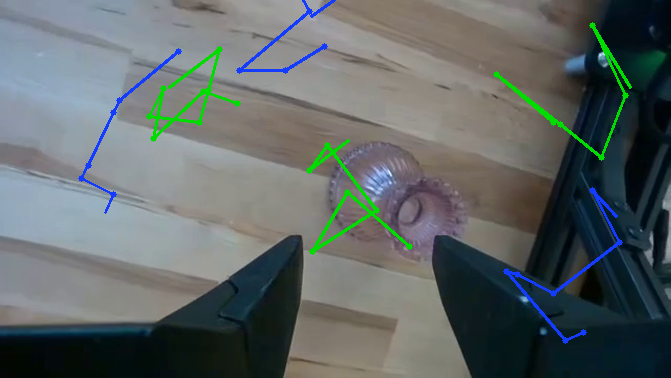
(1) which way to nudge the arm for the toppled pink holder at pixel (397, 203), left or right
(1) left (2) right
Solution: 2
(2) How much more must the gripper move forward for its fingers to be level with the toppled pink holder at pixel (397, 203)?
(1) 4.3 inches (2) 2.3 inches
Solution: 2
